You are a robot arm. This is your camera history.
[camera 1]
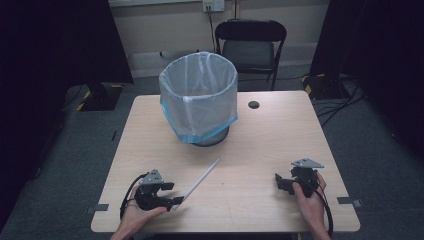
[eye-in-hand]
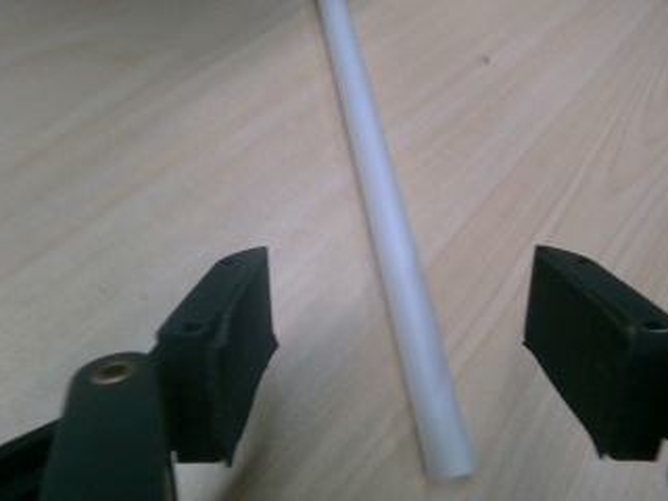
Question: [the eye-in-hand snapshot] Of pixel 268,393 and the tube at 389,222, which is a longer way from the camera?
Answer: the tube at 389,222

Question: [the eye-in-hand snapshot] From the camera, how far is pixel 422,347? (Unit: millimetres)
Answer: 132 millimeters

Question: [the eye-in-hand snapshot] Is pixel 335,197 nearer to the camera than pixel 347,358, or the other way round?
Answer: pixel 347,358

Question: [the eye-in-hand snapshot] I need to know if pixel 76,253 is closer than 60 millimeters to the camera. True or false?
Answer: false

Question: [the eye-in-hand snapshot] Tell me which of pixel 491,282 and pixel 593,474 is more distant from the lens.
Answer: pixel 491,282

